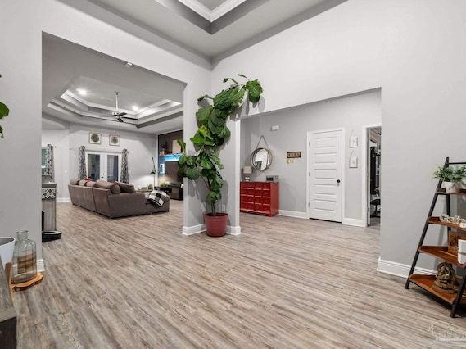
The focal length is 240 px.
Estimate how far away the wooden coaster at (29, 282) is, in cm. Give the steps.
Edge pixels: (11, 289), (43, 275)
Actual span ≈ 31.5 cm
Span in the image = √((43 - 11)² + (289 - 275)²) = 35 px
Depth = focal length × actual span / span in the image = 240 × 31.5 / 35 = 216.0 cm
